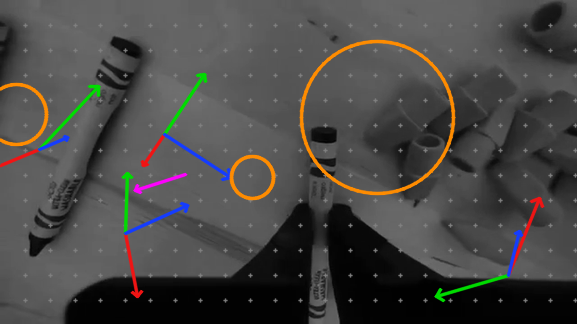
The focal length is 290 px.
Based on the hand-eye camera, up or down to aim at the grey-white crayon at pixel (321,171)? Should be up.
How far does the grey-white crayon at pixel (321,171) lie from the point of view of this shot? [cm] It's about 9.1 centimeters away.
